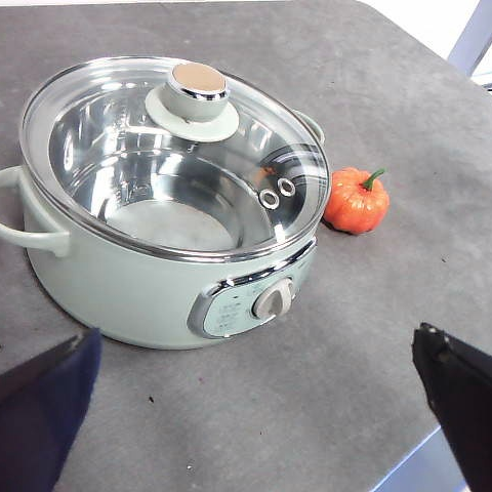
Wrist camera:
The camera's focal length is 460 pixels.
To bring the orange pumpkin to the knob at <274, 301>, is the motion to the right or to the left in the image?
left
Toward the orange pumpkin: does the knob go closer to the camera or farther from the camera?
farther
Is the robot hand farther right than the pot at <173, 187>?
Yes
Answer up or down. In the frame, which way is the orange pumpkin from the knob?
up
